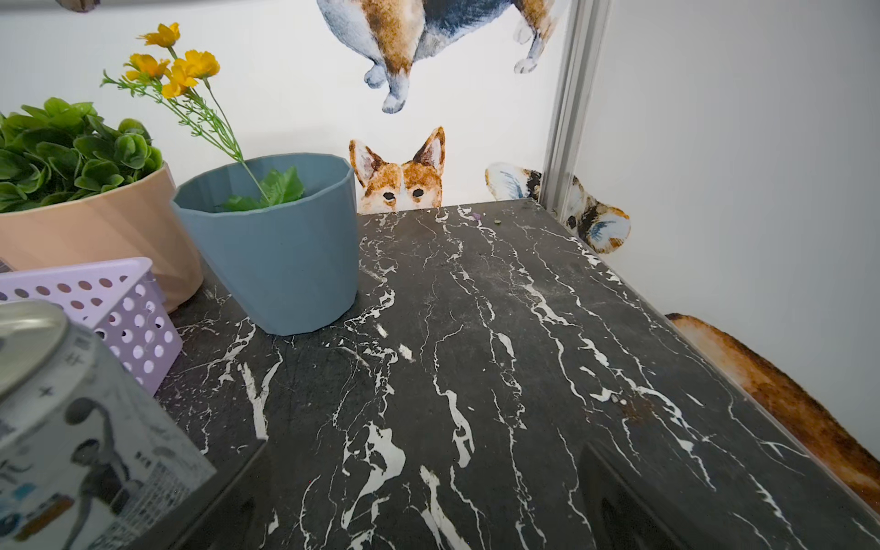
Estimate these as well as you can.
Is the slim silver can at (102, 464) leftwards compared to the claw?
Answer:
Yes
